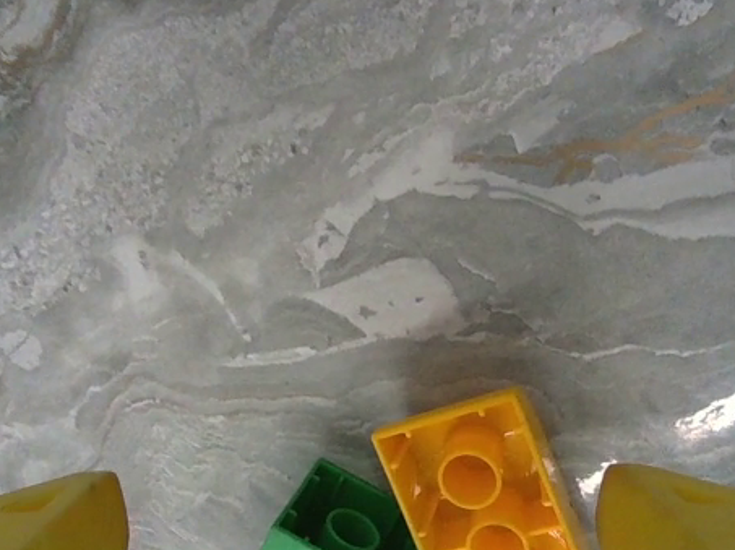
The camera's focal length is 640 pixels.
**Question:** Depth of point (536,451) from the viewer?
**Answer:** 0.126 meters

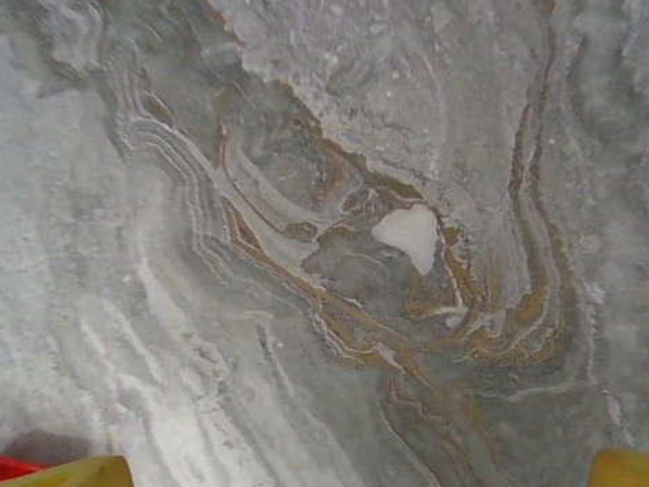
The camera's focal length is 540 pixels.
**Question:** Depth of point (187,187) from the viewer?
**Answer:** 0.176 meters

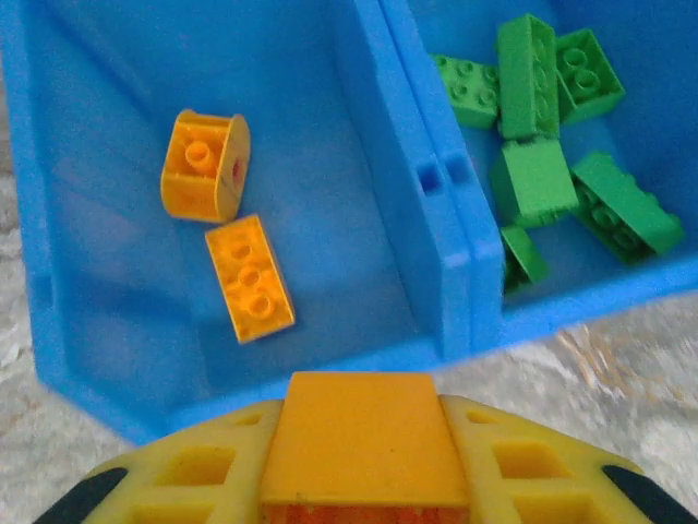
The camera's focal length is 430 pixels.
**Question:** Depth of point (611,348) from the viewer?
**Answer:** 0.242 meters

